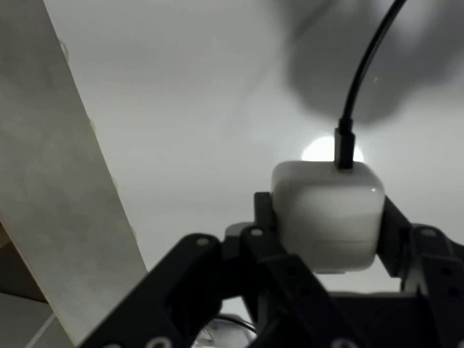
Quick one: is the white adapter under 1 in wide?

no

Estimate the camera's range to the white adapter. Report lengths in inches.

5

